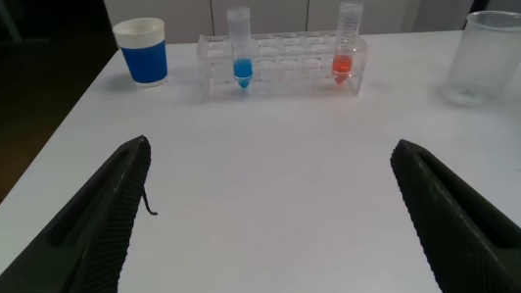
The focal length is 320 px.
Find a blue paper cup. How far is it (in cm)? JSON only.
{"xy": [139, 32], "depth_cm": 45.5}
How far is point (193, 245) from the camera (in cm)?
29.0
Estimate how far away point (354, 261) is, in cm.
27.1
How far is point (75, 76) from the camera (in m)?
2.359
